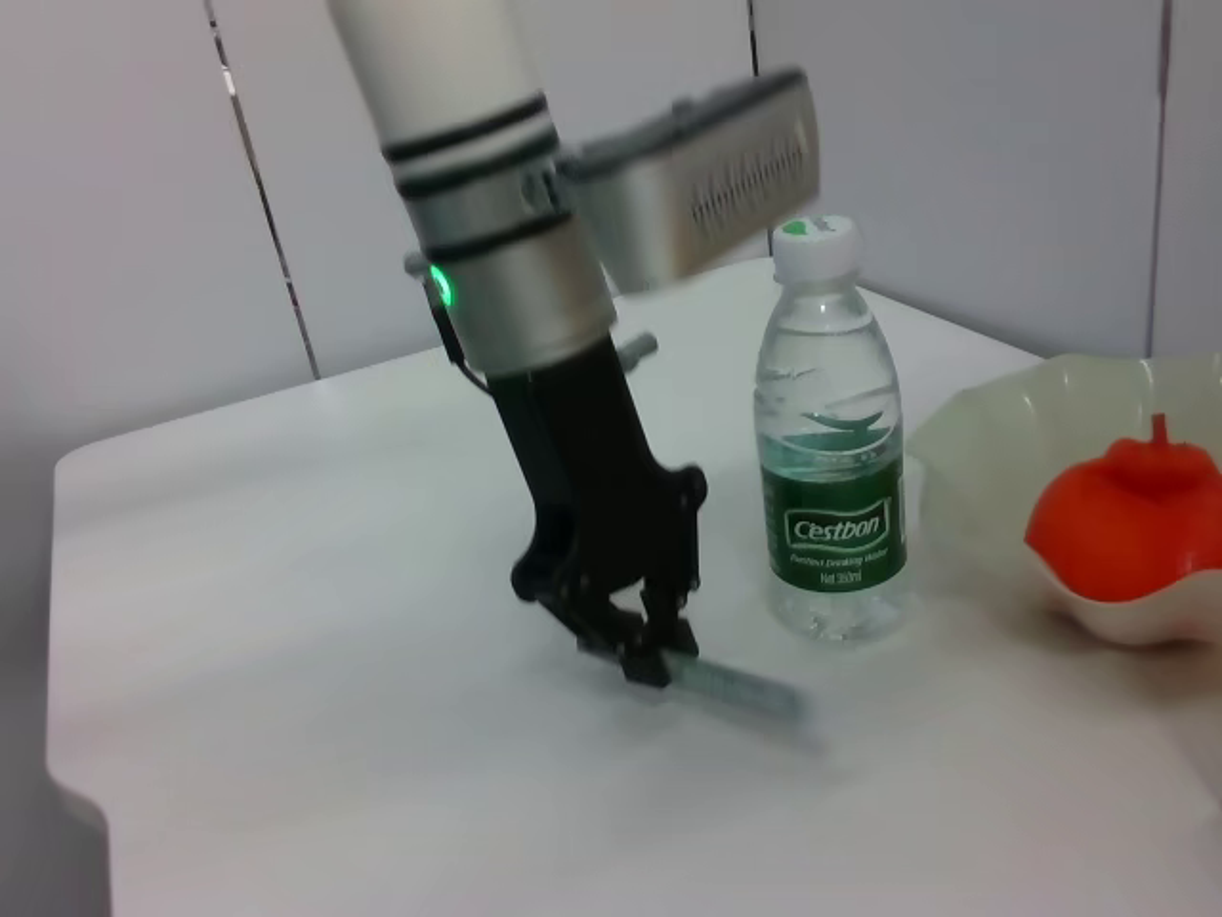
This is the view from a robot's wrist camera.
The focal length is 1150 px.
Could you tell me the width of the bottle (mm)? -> 58 mm
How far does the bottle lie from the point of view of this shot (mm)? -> 457 mm
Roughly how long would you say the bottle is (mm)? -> 179 mm
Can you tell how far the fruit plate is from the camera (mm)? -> 566 mm
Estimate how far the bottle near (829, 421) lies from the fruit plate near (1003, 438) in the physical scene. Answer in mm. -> 151 mm
